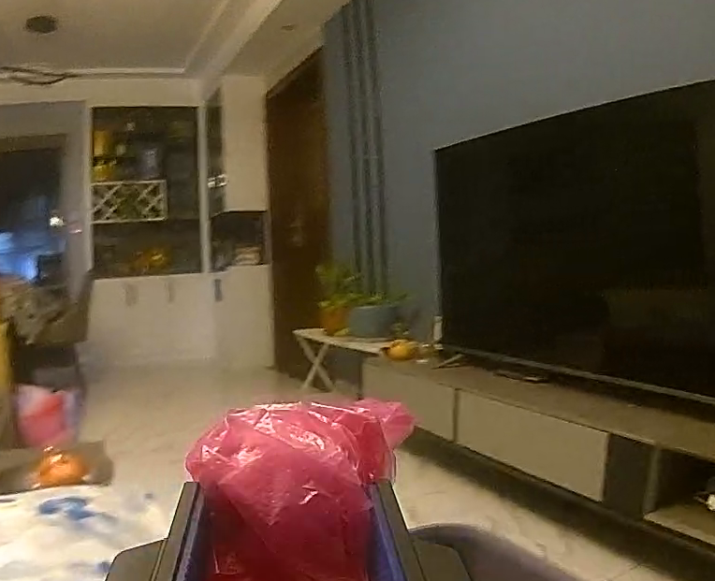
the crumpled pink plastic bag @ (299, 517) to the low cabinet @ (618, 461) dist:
1.4m.
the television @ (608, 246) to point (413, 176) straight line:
1.4m.
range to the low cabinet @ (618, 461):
1.3m.
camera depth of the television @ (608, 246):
1.6m.
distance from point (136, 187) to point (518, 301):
4.0m.
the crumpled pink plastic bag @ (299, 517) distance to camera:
0.1m.
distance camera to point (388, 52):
2.9m.
